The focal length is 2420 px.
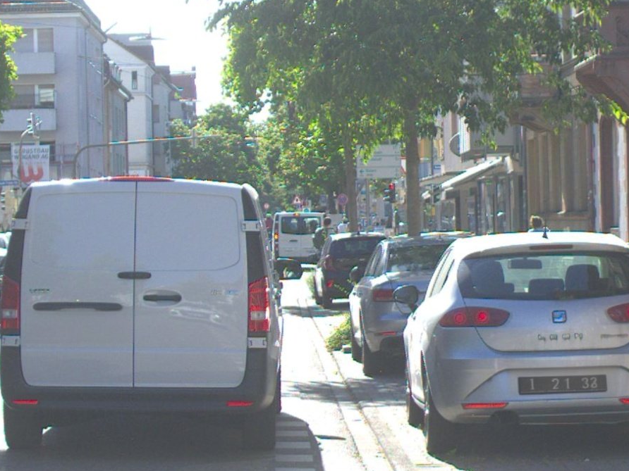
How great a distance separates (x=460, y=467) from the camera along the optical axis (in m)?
15.4

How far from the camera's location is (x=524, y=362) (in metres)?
15.6

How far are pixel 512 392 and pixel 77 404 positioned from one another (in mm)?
2804

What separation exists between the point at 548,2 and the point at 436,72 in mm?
3077

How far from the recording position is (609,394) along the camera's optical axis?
50.9ft

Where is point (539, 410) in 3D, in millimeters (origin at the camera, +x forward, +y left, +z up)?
(15545, -1445, -1125)

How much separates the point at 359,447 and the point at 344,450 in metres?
0.34

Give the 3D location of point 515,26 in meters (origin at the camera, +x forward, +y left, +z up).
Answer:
(31.14, -2.59, 2.69)

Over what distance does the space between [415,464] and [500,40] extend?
43.3ft

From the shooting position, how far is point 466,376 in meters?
15.7

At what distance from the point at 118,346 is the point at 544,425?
9.19ft

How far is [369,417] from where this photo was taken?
2008 centimetres

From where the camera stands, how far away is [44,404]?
1554cm

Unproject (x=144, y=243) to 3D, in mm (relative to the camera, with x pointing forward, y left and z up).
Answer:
(15584, 1098, -54)

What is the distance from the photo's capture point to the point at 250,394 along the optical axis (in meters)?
15.6

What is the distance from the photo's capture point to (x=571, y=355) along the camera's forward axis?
1560 centimetres

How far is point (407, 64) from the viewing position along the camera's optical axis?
93.4 feet
